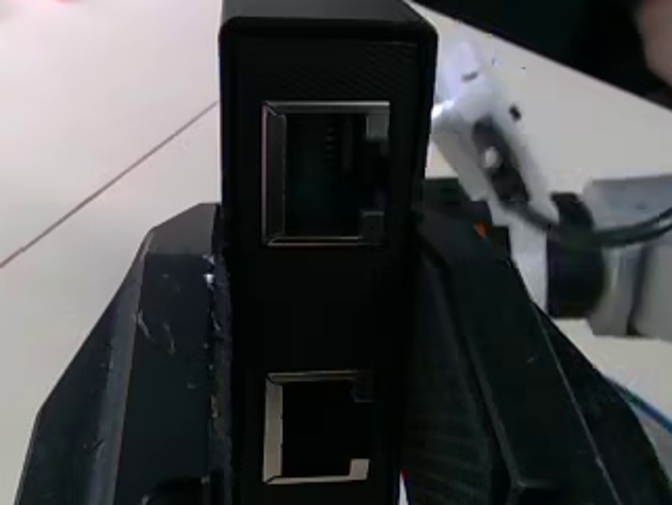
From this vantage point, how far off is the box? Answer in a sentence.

From where the picture was taken, the box is about 0.081 m away.

